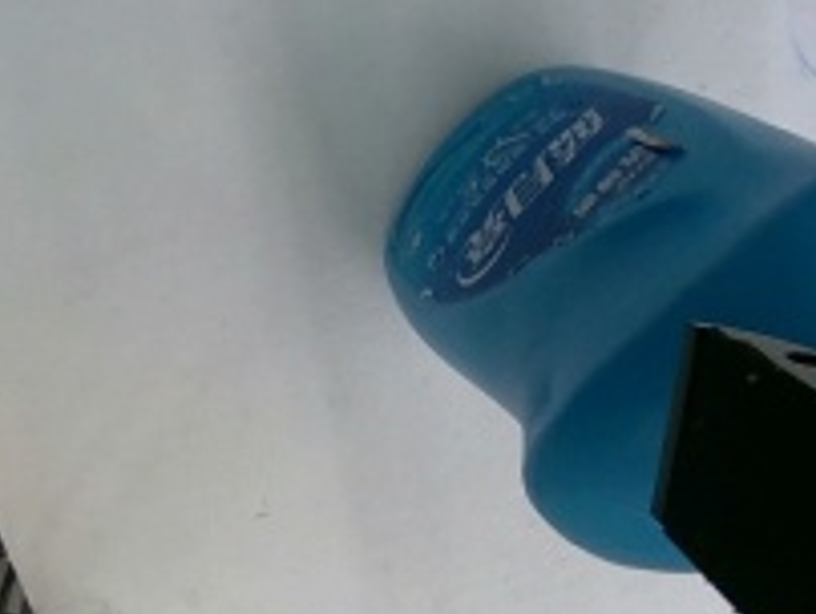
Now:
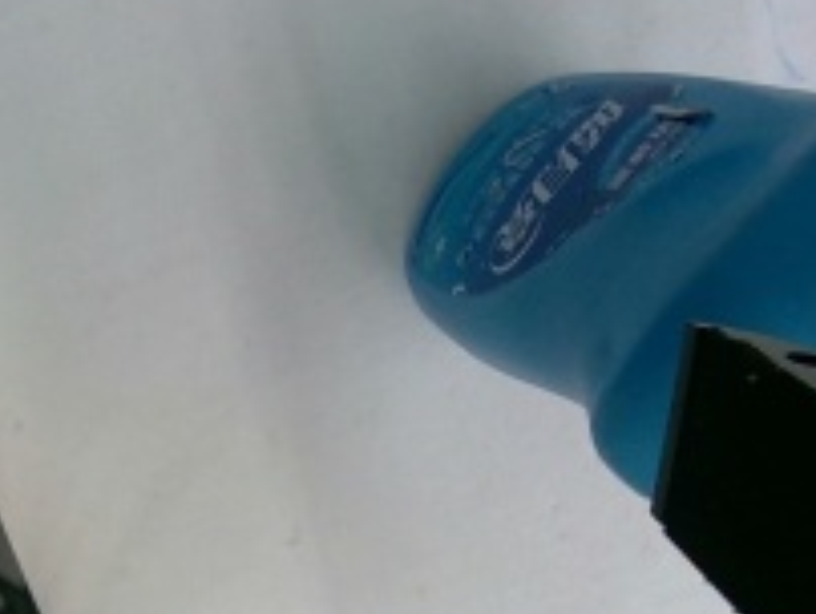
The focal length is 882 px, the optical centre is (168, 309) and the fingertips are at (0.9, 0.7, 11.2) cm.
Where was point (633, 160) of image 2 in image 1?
[601, 187]
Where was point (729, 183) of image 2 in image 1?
[686, 235]
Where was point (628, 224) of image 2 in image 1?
[586, 259]
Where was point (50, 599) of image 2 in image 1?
[25, 560]
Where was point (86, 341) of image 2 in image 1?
[62, 314]
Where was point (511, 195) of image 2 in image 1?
[485, 201]
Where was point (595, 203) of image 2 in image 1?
[559, 229]
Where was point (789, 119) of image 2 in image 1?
[755, 171]
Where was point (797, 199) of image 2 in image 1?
[744, 272]
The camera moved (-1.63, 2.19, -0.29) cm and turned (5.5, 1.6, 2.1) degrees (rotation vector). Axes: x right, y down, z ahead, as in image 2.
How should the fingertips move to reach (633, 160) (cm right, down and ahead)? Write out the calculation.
In image 1: (601, 187)
Lens distortion: small
Without the rotation = (601, 187) rotated by (-5.5, -1.6, -2.1) degrees = (564, 258)
Shift in y = 258 - 160 = 98 px
Pixels from centre = 258 - 309 = -51 px
Depth = (focal length · move down - pixels from centre · move ahead) / shift = (882 · 2.19 - (-51) · (-0.29)) / 98 = (1931.58 - 14.79) / 98 = 1916.79 / 98 = 19.6 cm
Right of the camera = (x - centre x) · depth / focal length = (633 - 168) · 19.6 / 882 = 10.3 cm
Down from the camera = (y - centre y) · depth / focal length = (160 - 309) · 19.6 / 882 = -3.3 cm
Offset = (right, down, depth) - fingertips = (10.3, -3.3, 19.6) - (0.9, 0.7, 11.2) = (9.4, -4.0, 8.4) cm
Between the fingers? no
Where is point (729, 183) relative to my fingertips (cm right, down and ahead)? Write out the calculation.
In image 1: (686, 235)
Lens distortion: small
Without the rotation = (686, 235) rotated by (-5.5, -1.6, -2.1) degrees = (650, 302)
Shift in y = 302 - 183 = 119 px
Pixels from centre = 302 - 309 = -7 px
Depth = (focal length · move down - pixels from centre · move ahead) / shift = (882 · 2.19 - (-7) · (-0.29)) / 119 = (1931.58 - 2.03) / 119 = 1929.55 / 119 = 16.2 cm
Right of the camera = (x - centre x) · depth / focal length = (729 - 168) · 16.2 / 882 = 10.3 cm
Down from the camera = (y - centre y) · depth / focal length = (183 - 309) · 16.2 / 882 = -2.3 cm
Offset = (right, down, depth) - fingertips = (10.3, -2.3, 16.2) - (0.9, 0.7, 11.2) = (9.4, -3.0, 5.0) cm
Between the fingers? no
